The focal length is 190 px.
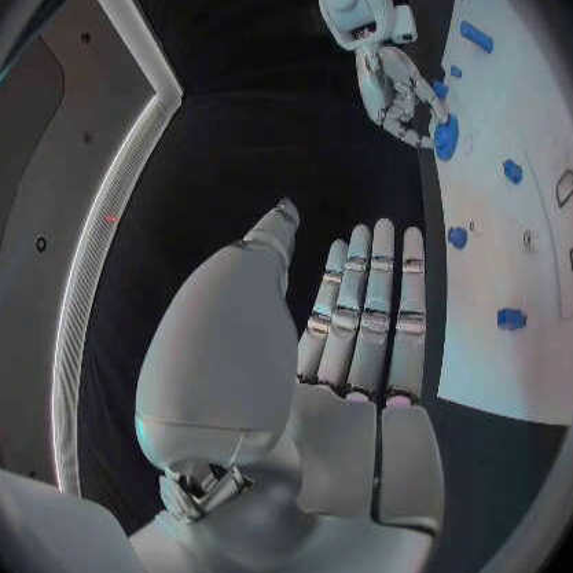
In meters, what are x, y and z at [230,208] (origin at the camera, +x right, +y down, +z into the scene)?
(-0.249, -0.278, 0.787)

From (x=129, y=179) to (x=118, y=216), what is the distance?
0.728 feet

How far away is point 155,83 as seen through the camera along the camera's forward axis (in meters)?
0.924

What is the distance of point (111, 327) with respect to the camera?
0.713 m

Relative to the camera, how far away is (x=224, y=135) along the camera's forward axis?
919 mm

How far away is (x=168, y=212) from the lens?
831 mm

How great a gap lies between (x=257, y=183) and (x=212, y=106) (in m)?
0.782

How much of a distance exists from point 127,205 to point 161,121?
2.005ft

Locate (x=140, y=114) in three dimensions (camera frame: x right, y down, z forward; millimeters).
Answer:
(-1073, -1013, 907)

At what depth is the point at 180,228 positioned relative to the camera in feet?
2.607

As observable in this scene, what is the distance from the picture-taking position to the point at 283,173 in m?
0.791

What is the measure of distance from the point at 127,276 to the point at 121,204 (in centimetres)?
47.1

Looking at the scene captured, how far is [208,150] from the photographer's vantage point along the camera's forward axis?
0.904 m

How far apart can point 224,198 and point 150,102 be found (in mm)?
1116

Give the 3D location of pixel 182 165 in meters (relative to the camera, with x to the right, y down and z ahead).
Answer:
(-0.602, -0.558, 0.904)

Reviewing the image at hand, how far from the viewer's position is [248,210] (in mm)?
770

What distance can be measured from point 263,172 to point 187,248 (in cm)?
44.4

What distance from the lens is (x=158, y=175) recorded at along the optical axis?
921mm
